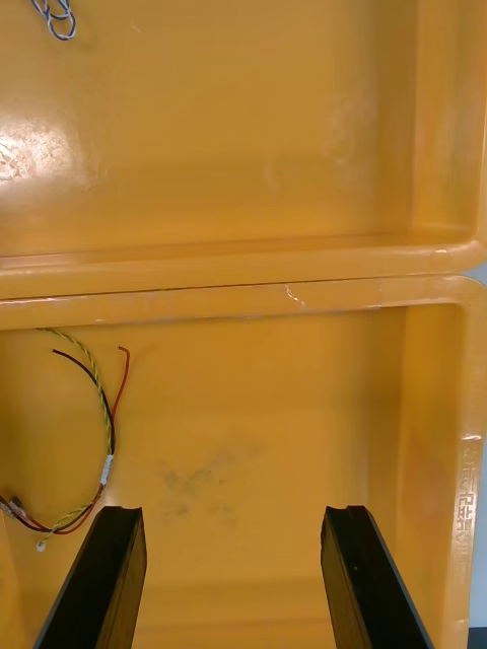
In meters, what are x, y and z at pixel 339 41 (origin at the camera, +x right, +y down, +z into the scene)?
(0.061, -0.166, 0.231)

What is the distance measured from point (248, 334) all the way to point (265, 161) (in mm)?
110

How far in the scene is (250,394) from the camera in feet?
0.918

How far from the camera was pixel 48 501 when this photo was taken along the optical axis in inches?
11.71

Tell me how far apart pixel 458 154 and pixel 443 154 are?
0.049 feet

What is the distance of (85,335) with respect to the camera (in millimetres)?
269

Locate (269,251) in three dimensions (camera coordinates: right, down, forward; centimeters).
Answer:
(1.7, -3.6, 20.2)

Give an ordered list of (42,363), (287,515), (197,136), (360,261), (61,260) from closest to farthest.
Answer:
1. (360,261)
2. (61,260)
3. (197,136)
4. (42,363)
5. (287,515)

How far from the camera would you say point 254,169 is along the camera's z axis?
0.808 ft

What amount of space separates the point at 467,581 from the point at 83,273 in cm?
28.4

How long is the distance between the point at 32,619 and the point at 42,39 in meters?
0.418

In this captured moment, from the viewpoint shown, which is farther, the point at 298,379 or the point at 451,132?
the point at 298,379

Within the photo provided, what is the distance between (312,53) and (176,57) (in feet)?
0.263

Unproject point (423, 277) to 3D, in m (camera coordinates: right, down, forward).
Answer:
(0.093, -0.023, 0.197)

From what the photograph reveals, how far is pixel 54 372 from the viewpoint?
0.901ft

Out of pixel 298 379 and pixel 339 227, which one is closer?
pixel 339 227

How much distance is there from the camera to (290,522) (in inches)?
11.96

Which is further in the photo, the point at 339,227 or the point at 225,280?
the point at 339,227

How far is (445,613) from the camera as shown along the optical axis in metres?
0.245

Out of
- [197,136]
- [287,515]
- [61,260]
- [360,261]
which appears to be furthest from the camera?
[287,515]

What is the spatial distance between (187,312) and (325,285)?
70 millimetres

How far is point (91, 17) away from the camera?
22.6cm

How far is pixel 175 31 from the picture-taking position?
0.229 m
